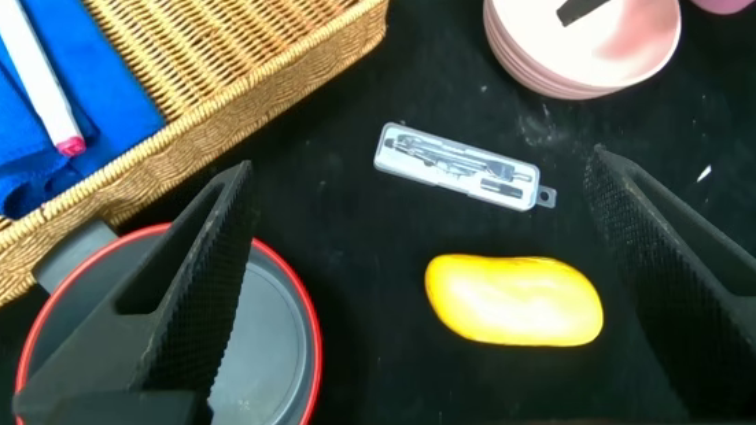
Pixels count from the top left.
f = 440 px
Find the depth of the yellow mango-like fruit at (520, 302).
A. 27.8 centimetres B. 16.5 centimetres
A
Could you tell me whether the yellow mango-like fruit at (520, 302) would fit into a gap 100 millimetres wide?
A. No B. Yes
B
